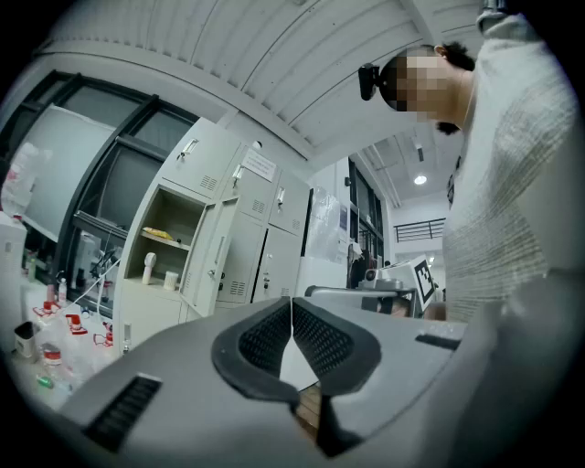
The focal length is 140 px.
- Give me the range from the camera to the spot at (369, 297). [cm] Just the number.
= 12.7
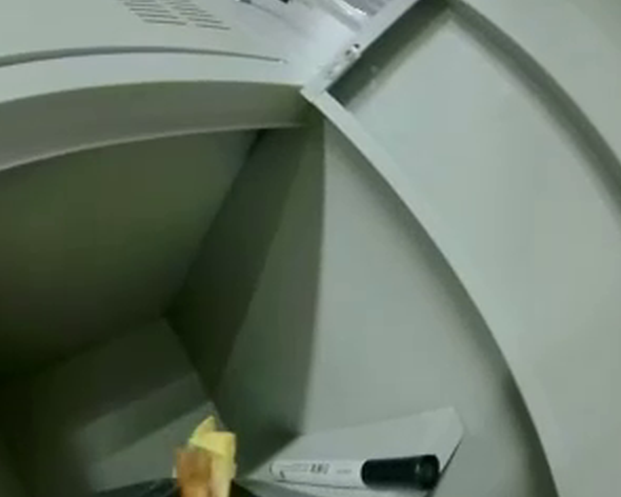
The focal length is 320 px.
- Give me the range from the camera to the black marker @ (356, 472). [cm] Just the number.
= 14.5
